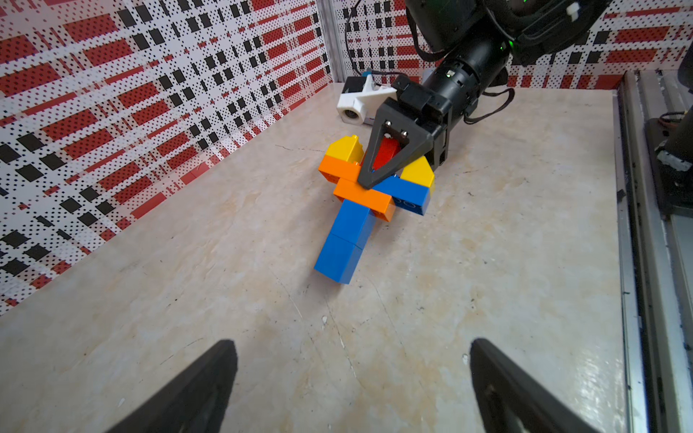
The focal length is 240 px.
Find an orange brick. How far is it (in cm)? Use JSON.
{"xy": [335, 169], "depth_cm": 27.4}
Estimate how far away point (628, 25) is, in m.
0.467
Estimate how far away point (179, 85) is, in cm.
52.2
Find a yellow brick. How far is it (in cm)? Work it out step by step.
Location: (417, 172)
Opposite edges: (408, 165), (434, 177)
Size in pixels = √((434 - 408)² + (177 - 165)²) = 29 px
Actual size ≈ 2.8 cm
Depth = focal length × actual size / size in pixels = 240 × 2.8 / 29 = 23.2 cm
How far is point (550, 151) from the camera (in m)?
0.384
